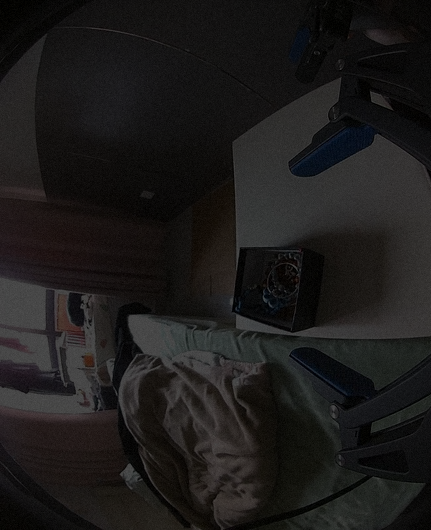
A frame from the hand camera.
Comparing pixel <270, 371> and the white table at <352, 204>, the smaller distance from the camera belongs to the white table at <352, 204>.
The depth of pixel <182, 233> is 61.7in.
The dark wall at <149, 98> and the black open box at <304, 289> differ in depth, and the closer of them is the black open box.
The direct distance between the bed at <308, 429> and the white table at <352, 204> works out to 13.6in.
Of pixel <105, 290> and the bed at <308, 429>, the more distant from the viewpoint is pixel <105, 290>.
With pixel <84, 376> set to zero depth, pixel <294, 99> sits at -36.5in.
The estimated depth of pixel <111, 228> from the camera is 54.0in.
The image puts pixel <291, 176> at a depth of 12.5in.
